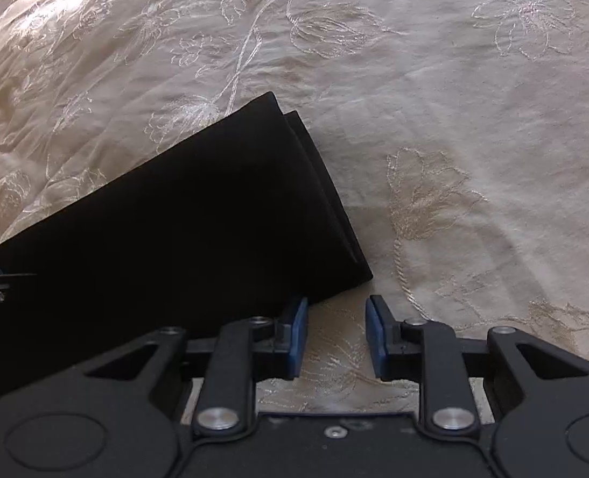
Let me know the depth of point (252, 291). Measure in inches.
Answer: 6.9 in.
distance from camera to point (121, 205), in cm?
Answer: 19.7 cm.
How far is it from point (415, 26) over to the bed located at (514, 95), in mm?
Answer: 80 mm.
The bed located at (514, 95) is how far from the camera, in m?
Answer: 0.174 m.
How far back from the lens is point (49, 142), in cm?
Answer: 27.7 cm.
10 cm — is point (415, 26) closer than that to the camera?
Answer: No.
